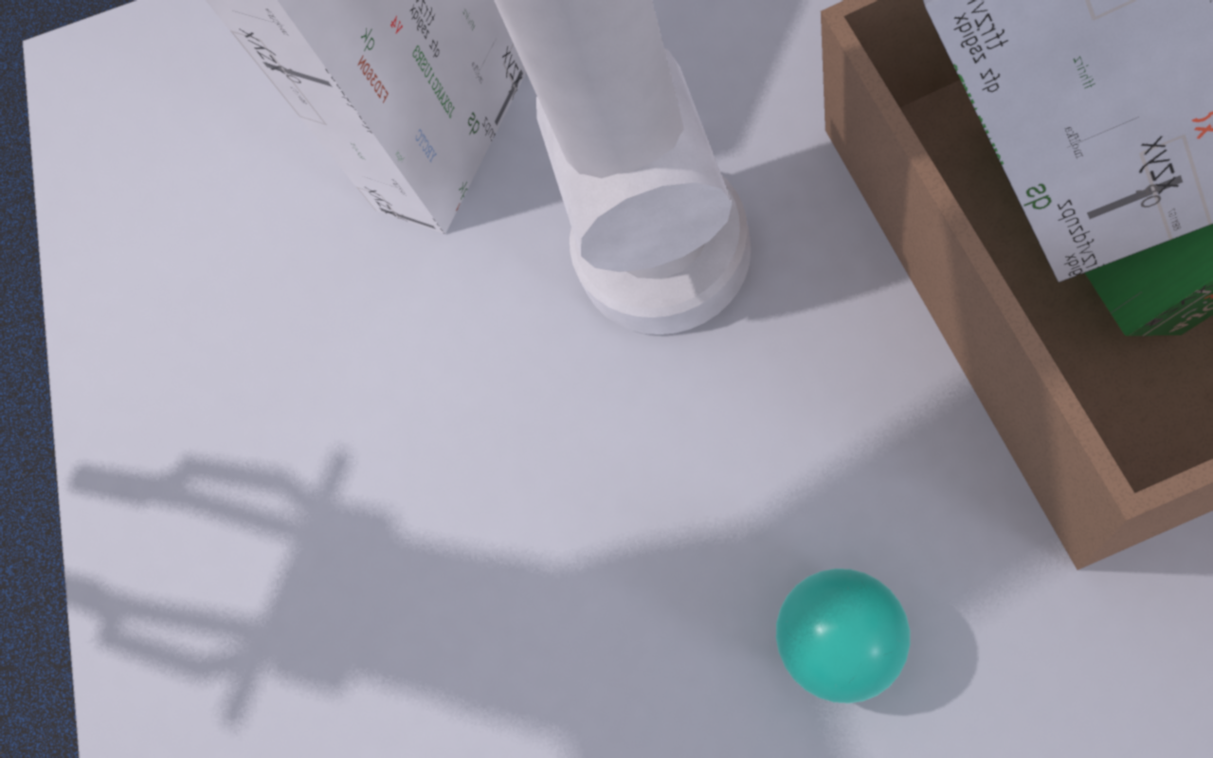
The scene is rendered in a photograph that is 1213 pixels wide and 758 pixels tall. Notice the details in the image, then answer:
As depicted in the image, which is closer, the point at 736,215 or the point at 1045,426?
the point at 1045,426

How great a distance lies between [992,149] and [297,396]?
45.1 centimetres

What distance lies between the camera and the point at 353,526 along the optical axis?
0.705m

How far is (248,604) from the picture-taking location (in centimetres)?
70.1

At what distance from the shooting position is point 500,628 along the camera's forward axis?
667 millimetres

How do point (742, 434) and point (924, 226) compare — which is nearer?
point (924, 226)

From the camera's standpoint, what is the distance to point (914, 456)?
654 millimetres

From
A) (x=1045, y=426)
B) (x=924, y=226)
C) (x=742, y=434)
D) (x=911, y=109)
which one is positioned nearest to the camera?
(x=1045, y=426)

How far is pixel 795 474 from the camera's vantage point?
663mm

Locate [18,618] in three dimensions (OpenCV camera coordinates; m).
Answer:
(-0.785, 0.320, 1.575)

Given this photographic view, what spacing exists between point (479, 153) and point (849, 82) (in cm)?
25.3

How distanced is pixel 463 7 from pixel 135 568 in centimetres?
39.3

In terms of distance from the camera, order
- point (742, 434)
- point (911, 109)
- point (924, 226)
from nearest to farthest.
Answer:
point (924, 226), point (742, 434), point (911, 109)

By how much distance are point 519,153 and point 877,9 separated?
25.2 centimetres

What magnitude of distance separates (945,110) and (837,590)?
1.034ft

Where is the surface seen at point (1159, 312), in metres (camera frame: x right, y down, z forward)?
(0.276, -0.033, 0.588)

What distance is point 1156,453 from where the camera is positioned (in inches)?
24.67

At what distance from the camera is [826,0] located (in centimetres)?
76.2

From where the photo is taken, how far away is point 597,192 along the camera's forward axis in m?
0.573

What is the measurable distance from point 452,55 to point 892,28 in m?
0.252

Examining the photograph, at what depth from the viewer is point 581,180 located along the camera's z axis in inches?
22.89

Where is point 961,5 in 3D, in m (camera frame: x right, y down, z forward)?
(0.137, -0.144, 0.454)
